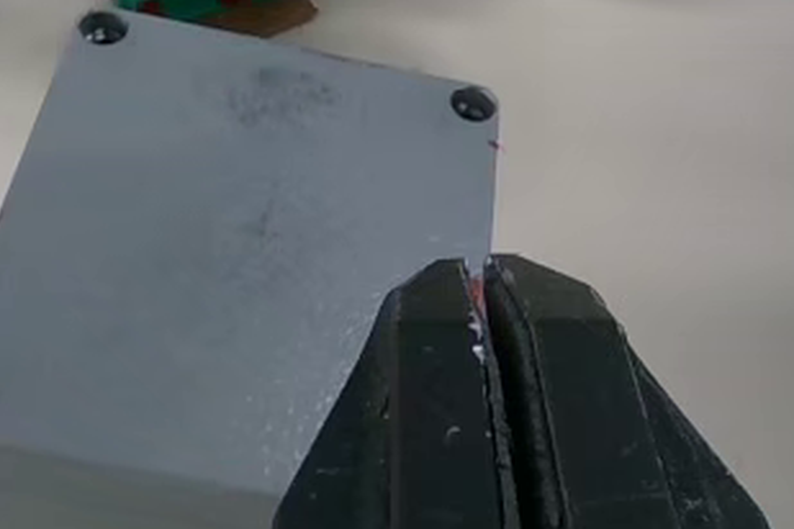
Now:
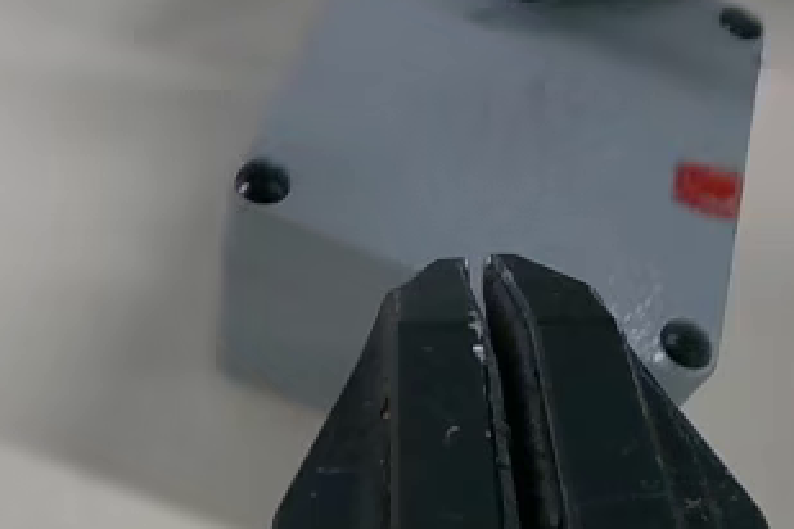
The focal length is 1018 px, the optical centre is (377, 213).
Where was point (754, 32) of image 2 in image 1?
[489, 110]
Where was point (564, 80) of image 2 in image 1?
[286, 204]
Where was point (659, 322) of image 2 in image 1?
hidden
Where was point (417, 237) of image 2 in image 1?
[135, 426]
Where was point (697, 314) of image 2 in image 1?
hidden
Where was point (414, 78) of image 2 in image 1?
[121, 235]
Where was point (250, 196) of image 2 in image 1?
out of view
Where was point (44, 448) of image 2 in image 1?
out of view
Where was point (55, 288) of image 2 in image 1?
out of view
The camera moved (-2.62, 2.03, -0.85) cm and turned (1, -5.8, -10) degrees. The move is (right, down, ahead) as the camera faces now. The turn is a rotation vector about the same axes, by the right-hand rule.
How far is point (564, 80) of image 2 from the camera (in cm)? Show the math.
Same point in image 1: (286, 204)
Lens distortion: small
With the camera's turn undone = (286, 204) rotated by (-1, 5.8, 10) degrees = (390, 215)
Shift in x = 390 - 564 = -174 px
Pixels from centre = 390 - 377 = 13 px
Depth = (focal length * move right - pixels from centre * move ahead) / shift = (1018 * (-2.62) - 13 * (-0.85)) / (-174) = (-2667.16 - (-11.05)) / (-174) = -2656.11 / (-174) = 15.3 cm
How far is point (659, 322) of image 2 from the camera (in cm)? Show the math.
Same point in image 1: hidden, so can't triangulate
Depth ~ 12.7 cm
